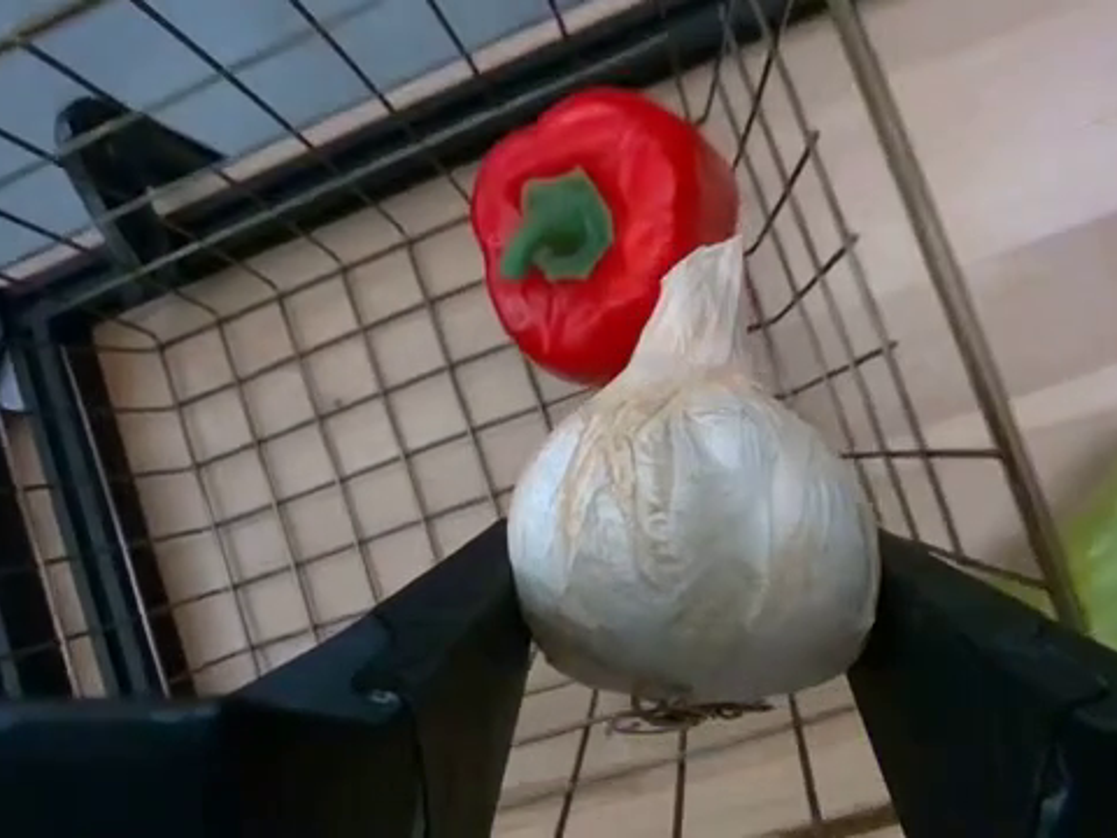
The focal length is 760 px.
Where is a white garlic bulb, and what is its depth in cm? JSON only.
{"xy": [687, 536], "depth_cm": 8.8}
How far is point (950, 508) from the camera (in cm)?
24.9
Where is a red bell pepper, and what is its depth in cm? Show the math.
Pixel: (594, 222)
Edge pixels: (503, 322), (674, 117)
Size in pixels = sqrt((674 - 503)^2 + (322 - 117)^2) = 267 px
Actual size ≈ 7.6 cm
Distance from the camera = focal length * actual size / size in pixels = 760 * 7.6 / 267 = 21.6 cm
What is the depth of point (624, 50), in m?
0.267
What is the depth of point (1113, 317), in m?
0.241
